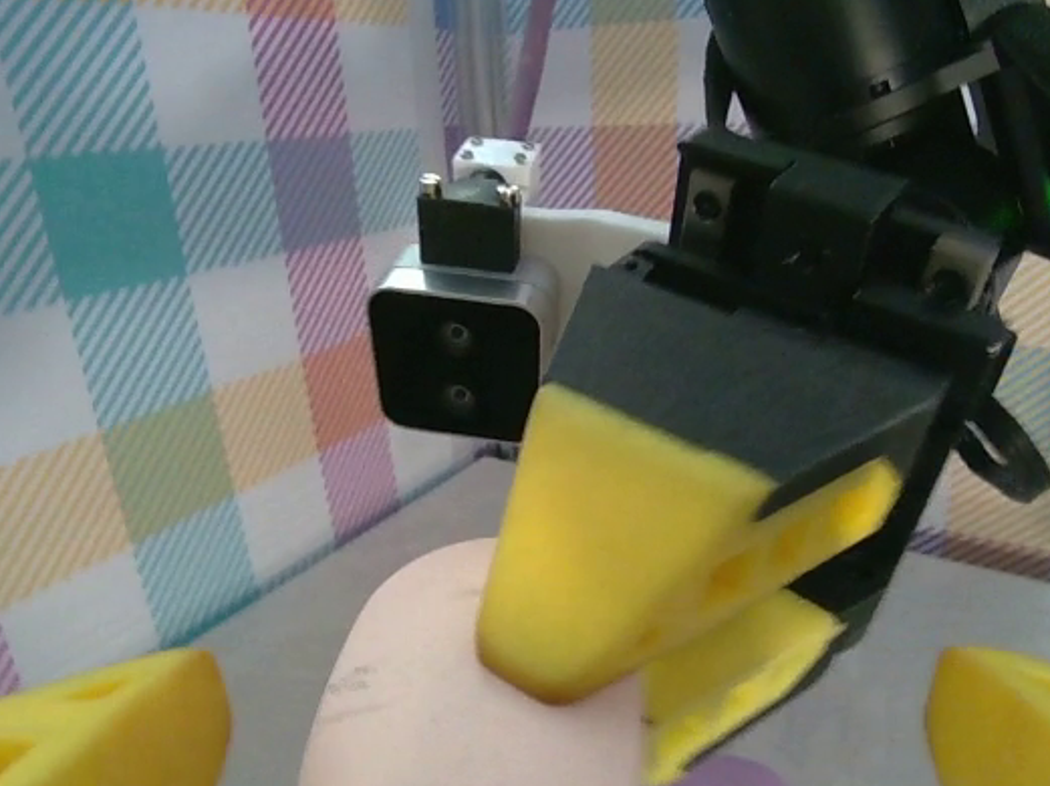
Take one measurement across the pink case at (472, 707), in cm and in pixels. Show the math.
Physical size ≈ 4.0 cm
Edges: (319, 707), (641, 707)
Size in pixels = 641 − 319 = 322 px
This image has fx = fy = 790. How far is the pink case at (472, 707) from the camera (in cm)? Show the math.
Depth = focal length × physical size ÷ size in pixels = 790 × 4.0 ÷ 322 = 9.8 cm
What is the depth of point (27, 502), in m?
0.49
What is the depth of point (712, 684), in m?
0.13
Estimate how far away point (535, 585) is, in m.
0.10
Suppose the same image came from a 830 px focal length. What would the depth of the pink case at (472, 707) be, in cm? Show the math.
Depth = focal length × physical size ÷ size in pixels = 830 × 4.0 ÷ 322 = 10.3 cm
